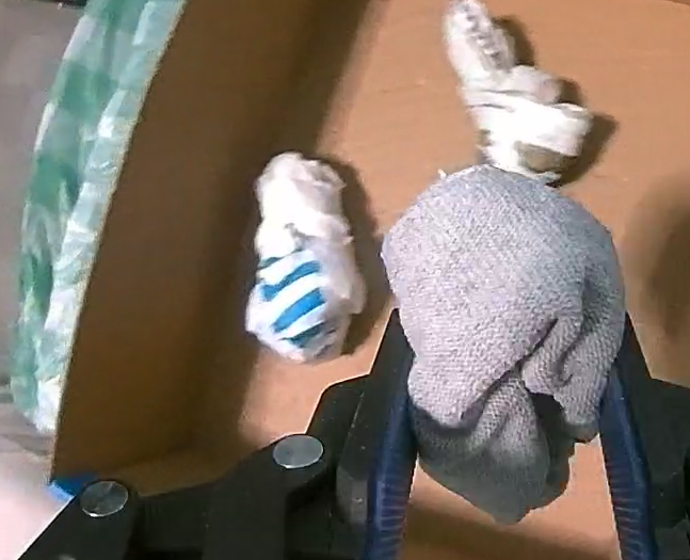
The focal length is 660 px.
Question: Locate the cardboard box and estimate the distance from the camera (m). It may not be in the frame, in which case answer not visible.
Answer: column 169, row 188, 0.266 m

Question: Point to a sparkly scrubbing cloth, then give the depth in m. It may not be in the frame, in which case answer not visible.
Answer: not visible

